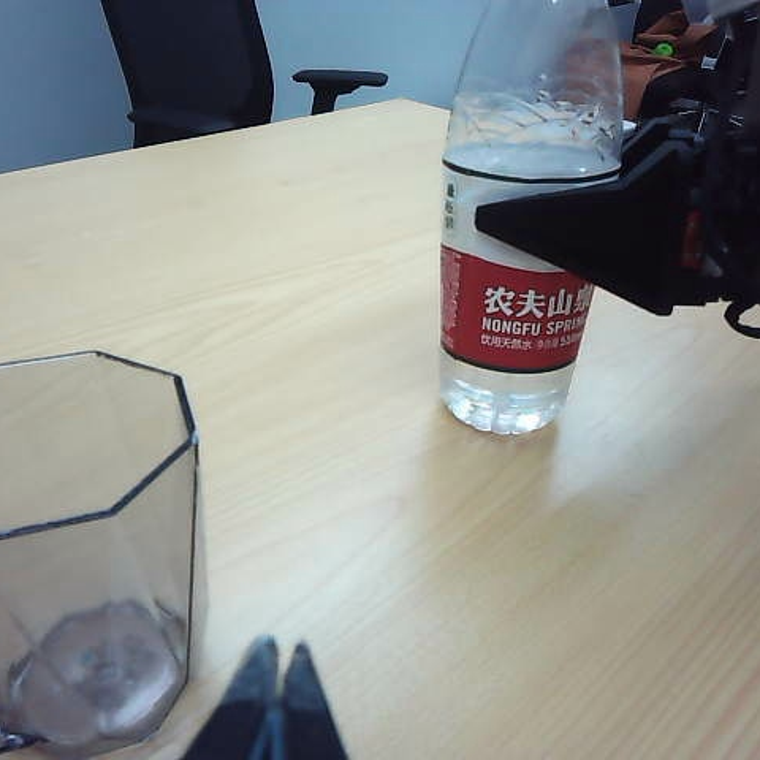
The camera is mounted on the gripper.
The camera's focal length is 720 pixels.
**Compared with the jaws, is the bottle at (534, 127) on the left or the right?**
Right.

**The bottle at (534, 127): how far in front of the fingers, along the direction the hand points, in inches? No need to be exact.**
About 9 inches.

